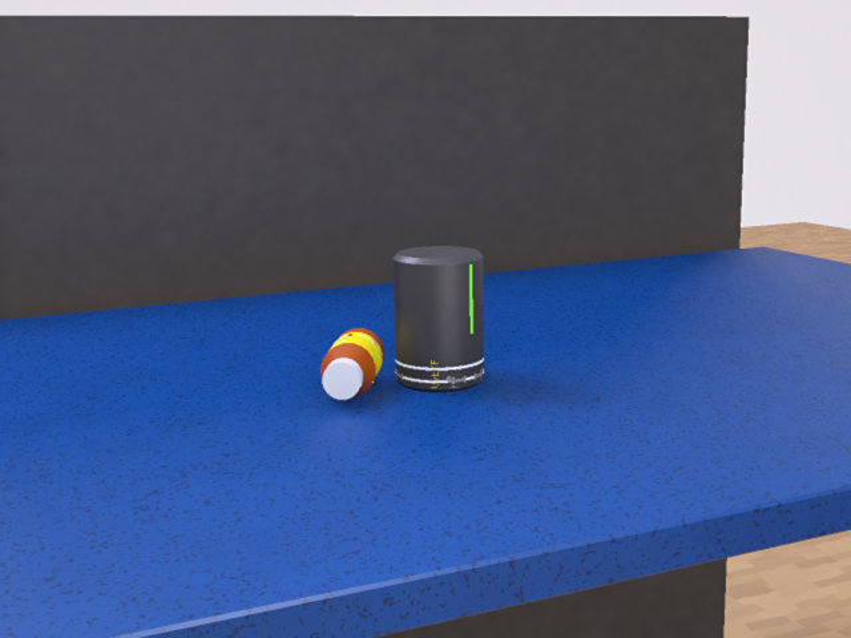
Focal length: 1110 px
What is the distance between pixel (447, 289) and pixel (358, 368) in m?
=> 0.09
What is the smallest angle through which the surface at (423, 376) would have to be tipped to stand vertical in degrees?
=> 0
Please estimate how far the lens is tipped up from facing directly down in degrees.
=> 78
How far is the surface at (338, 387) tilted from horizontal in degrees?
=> 90
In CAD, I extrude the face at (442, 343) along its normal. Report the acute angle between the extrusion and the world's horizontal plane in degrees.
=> 0
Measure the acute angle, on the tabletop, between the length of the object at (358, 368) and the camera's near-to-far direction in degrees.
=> 6
